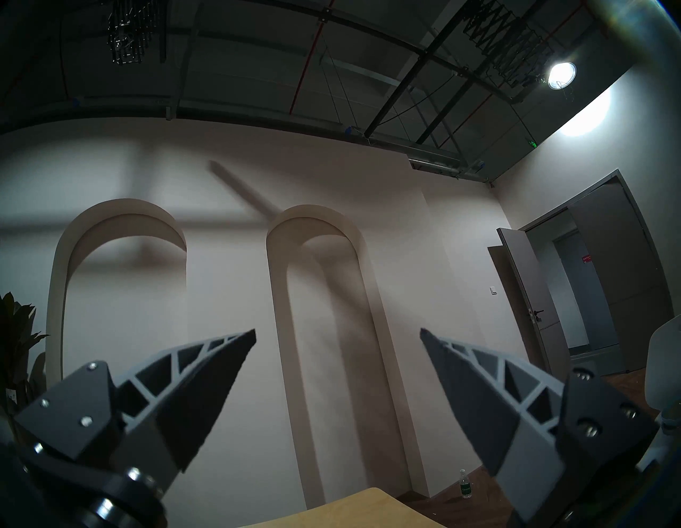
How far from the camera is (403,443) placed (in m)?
1.707

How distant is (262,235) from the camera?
1755 millimetres

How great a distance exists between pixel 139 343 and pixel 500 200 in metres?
4.603

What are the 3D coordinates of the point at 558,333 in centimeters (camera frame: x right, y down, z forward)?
(267.1, 82.9, 274.4)

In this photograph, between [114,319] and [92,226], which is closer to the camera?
[114,319]

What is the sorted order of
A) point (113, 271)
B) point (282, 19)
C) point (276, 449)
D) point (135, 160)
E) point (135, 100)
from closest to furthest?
point (276, 449) → point (113, 271) → point (135, 160) → point (135, 100) → point (282, 19)

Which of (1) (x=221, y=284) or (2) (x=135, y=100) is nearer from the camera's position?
(1) (x=221, y=284)

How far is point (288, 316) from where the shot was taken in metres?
1.795

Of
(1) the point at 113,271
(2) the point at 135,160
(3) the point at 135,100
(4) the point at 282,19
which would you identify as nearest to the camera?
(1) the point at 113,271

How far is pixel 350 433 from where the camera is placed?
1634mm

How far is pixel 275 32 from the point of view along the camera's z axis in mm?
2877

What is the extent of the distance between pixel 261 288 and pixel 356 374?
35.77 inches

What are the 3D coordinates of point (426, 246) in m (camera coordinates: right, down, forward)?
(0.825, -0.163, 2.370)

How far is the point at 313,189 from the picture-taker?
2.107m

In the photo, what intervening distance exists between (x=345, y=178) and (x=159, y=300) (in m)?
1.754

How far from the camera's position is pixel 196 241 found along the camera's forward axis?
156.0 cm

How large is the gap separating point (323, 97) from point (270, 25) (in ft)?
4.129

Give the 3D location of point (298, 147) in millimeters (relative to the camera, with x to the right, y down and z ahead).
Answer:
(-347, -1037, 2240)

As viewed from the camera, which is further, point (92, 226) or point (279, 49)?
point (279, 49)

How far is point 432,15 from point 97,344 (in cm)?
477.3

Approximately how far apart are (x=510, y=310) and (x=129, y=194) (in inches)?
146.65

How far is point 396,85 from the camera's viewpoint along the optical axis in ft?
13.382

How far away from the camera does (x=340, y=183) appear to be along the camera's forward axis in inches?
89.04
